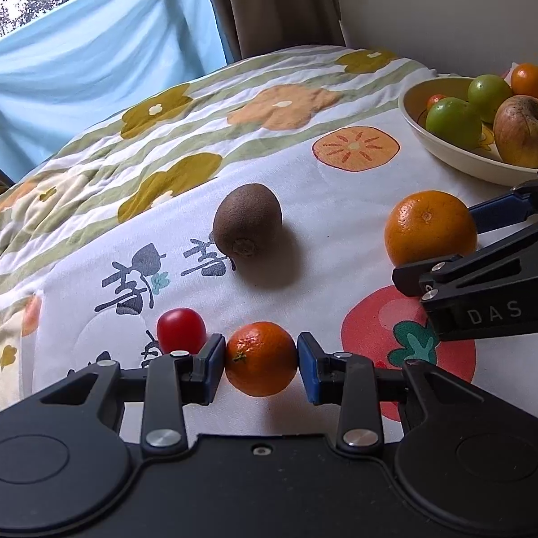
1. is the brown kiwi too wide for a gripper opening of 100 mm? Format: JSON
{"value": false}
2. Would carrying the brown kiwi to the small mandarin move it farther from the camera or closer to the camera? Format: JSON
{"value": "closer"}
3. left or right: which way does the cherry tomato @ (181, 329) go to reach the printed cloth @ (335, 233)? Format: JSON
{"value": "right"}
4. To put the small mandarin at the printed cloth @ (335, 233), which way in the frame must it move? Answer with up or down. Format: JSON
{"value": "up"}
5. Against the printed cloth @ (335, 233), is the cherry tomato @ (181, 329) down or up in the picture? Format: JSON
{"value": "down"}
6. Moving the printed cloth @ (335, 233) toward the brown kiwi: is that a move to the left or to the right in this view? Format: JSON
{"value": "left"}
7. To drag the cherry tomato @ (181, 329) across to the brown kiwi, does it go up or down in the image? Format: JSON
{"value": "up"}
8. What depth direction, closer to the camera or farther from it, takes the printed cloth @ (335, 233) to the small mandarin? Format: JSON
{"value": "closer"}
